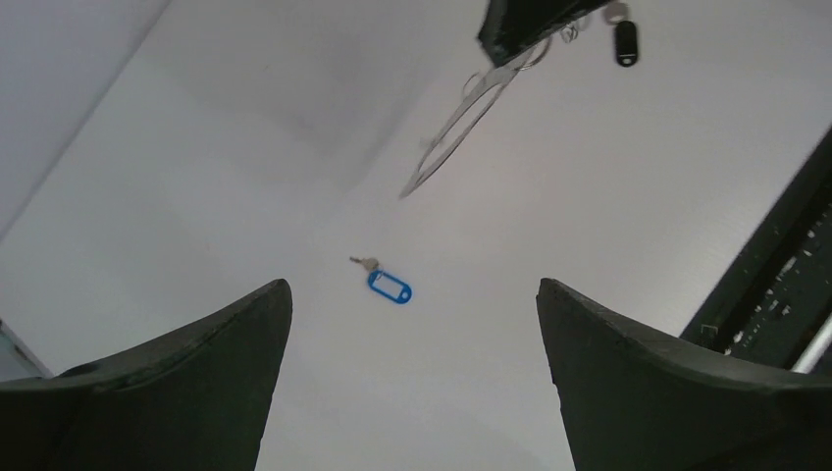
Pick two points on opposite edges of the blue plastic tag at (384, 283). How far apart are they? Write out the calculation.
Real size ≈ 4.9 cm
Edge pixels: (369, 275), (410, 298)
Size in the image = √((410 - 369)² + (298 - 275)²) = 47 px
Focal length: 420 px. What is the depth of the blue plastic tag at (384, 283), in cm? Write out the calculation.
Depth = focal length · real size / size in the image = 420 · 4.9 / 47 = 43.8 cm
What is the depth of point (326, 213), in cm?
46.2
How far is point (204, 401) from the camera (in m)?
0.089
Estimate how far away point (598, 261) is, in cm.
40.1
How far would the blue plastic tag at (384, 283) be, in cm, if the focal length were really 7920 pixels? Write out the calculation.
Depth = focal length · real size / size in the image = 7920 · 4.9 / 47 = 825.7 cm
